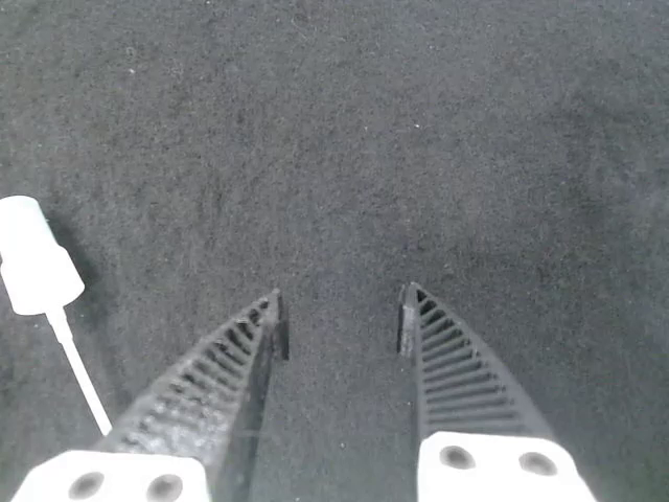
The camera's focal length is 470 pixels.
Input: What is the depth separation between pixel (138, 439) and pixel (306, 41), the farther of the two? Use millimetres. Number only.
Output: 120
Input: How much distance lies between pixel (649, 304) and pixel (306, 41), point to point? Use millimetres. Number only.
Output: 169
Input: How much distance lies between pixel (640, 23) and pixel (68, 254), point to point? Use millimetres. Number only.
Output: 251
Input: What's the distance from my viewpoint to pixel (310, 112)? Use millimetres. Number only.
Output: 195
Input: So is pixel (640, 23) further from the camera than 85 millimetres, would you say? (yes/no)
Output: yes
